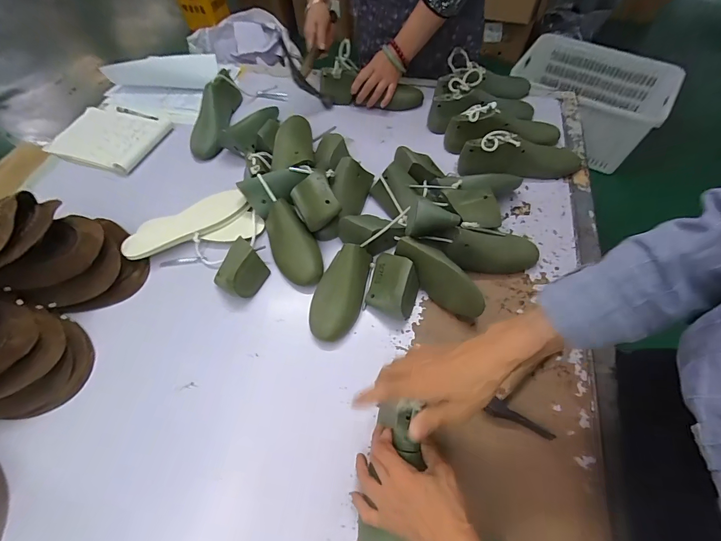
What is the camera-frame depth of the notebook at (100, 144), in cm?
85.0
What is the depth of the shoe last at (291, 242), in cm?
62.9
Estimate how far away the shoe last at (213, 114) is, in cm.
84.5
